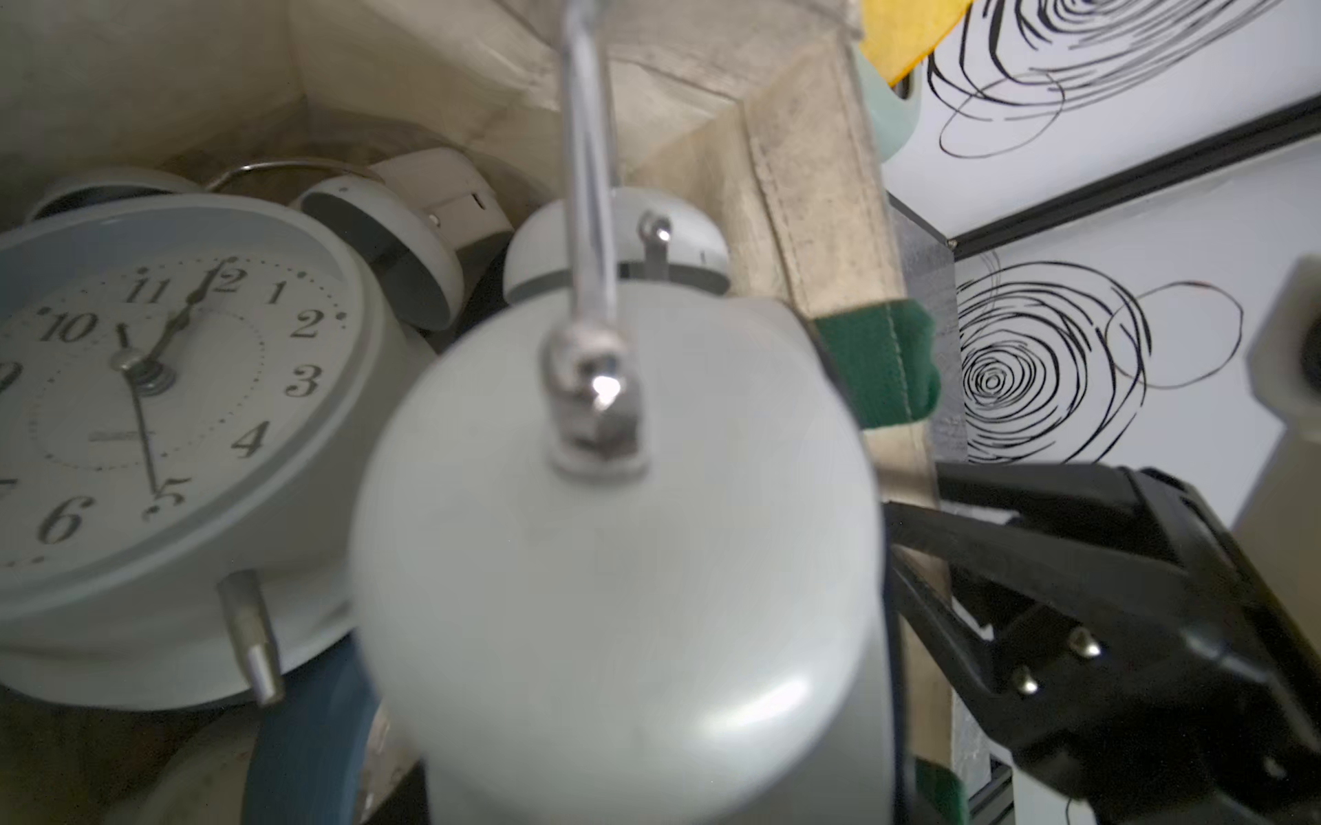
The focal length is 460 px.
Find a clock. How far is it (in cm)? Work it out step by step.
Position in the image: (186, 439)
Endpoints: (216, 194), (216, 699)
Size in the image = 699 - 194 = 505 px
Actual size ~ 11.8 cm
Depth = focal length * actual size / size in the image = 460 * 11.8 / 505 = 10.7 cm
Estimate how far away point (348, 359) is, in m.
0.110
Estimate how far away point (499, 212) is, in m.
0.193
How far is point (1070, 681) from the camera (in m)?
0.122
